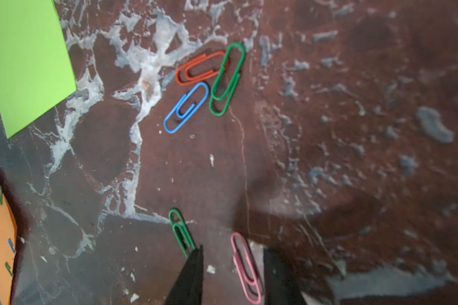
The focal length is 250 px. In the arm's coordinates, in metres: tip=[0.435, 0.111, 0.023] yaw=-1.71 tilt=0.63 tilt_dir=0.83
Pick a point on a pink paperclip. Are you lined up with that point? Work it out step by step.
Pink paperclip: at (246, 266)
Spot straight below the gripper: (245, 248)
Gap right in the image ~ 0.000 m
Gap up in the image ~ -0.007 m
Image right, in the arm's axes = (cos(yaw), sin(yaw)) = (cos(-1.71), sin(-1.71)) = (-0.139, -0.990)
Image up, in the arm's axes = (-sin(yaw), cos(yaw)) = (0.990, -0.139)
Move = gap right * image right + gap up * image up = 0.000 * (-0.139, -0.990) + (-0.007) * (0.990, -0.139) = (-0.007, 0.001) m
New position = tip + move = (0.435, 0.111) + (-0.007, 0.001) = (0.428, 0.112) m
Length of the move = sqrt((-0.007)**2 + 0.001**2) = 0.007 m
Lined up (within 0.02 m)? 0.007 < 0.02, so yes
